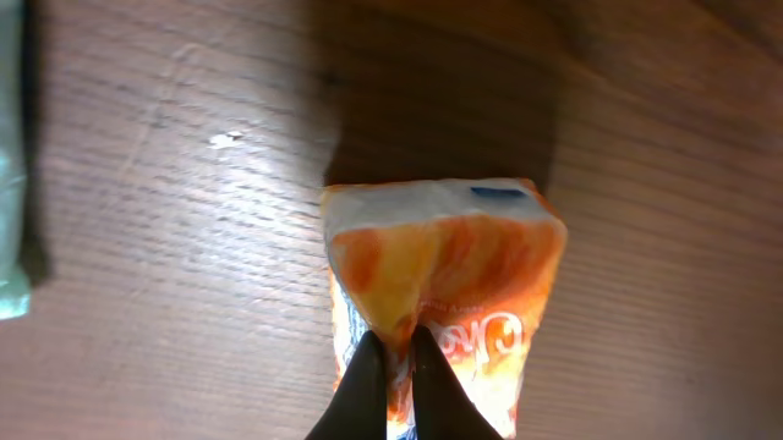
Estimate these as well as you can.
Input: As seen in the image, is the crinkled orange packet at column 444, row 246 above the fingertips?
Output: yes
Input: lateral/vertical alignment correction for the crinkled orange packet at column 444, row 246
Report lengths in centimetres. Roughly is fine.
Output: right: 1cm, up: 3cm
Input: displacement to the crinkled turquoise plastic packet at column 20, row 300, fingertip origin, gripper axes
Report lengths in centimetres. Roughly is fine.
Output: left: 9cm, up: 1cm, forward: 1cm
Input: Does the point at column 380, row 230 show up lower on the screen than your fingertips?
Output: no
